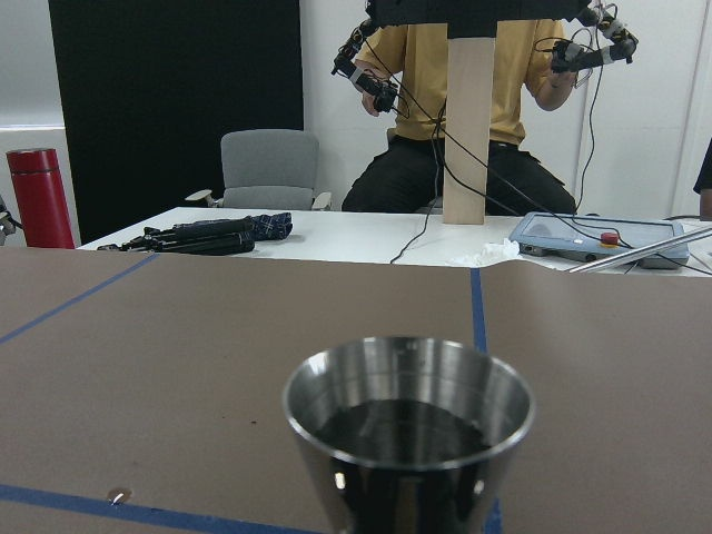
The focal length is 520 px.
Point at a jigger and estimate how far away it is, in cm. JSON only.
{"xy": [394, 423], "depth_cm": 23.7}
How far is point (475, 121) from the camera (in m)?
1.112
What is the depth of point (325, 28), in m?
2.289
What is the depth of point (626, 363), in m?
0.391
